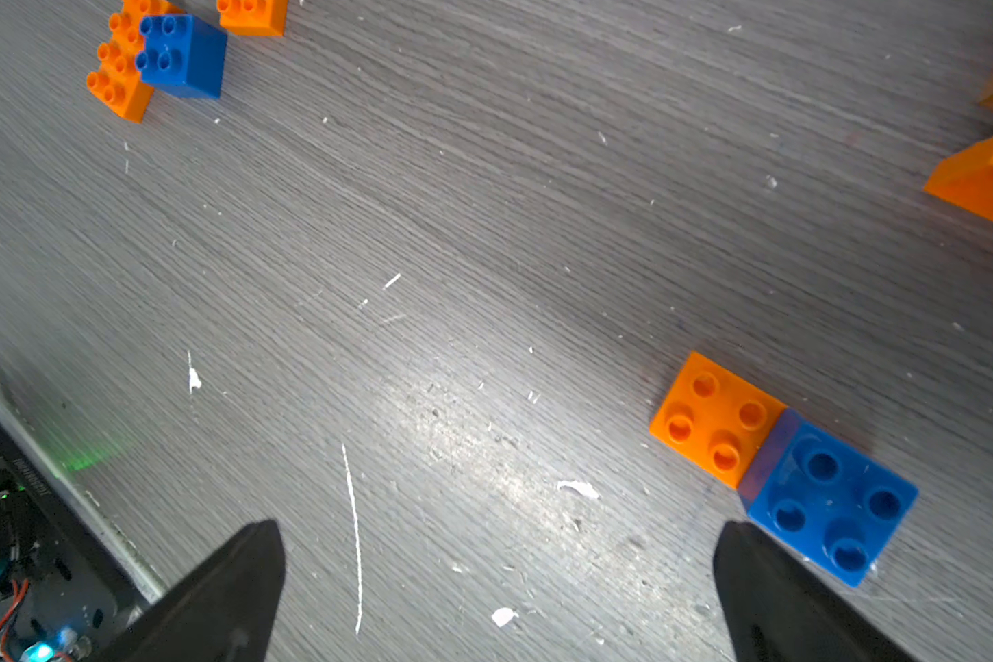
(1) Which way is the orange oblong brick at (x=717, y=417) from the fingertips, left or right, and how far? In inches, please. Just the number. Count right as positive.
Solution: +2.7
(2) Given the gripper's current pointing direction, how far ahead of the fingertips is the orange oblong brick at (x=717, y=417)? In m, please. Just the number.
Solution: 0.057
